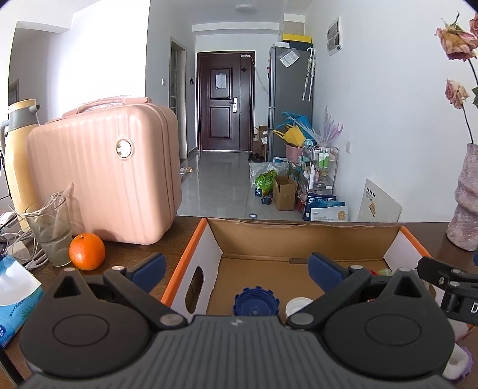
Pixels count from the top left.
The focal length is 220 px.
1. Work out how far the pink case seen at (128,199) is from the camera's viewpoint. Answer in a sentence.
The distance from the camera to the pink case seen at (128,199) is 316 mm.
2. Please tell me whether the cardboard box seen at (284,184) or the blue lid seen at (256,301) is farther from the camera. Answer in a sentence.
In terms of distance to the camera, between the cardboard box seen at (284,184) and the blue lid seen at (256,301) the larger belongs to the cardboard box.
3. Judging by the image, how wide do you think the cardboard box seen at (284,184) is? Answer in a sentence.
The real width of the cardboard box seen at (284,184) is roughly 234 mm.
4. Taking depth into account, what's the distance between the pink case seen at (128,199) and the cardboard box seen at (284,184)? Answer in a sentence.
As the crow flies, the pink case seen at (128,199) to the cardboard box seen at (284,184) is 2103 mm.
